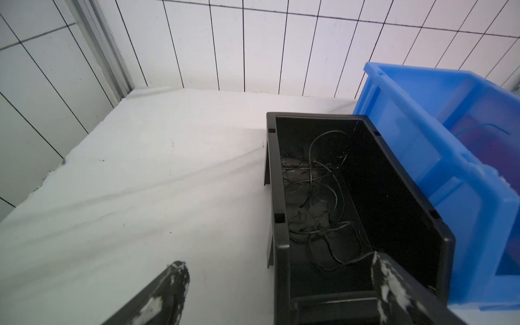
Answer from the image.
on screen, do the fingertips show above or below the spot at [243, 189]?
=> Below
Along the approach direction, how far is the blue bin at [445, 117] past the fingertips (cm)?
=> Around 20.6 cm
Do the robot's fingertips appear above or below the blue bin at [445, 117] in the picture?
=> Below
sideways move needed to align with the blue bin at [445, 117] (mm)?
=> Right by 258 mm
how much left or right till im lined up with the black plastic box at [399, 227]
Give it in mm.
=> Right by 111 mm
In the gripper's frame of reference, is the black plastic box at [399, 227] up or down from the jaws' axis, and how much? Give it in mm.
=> Down by 28 mm
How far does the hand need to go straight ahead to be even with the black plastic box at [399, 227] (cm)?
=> Around 5.4 cm
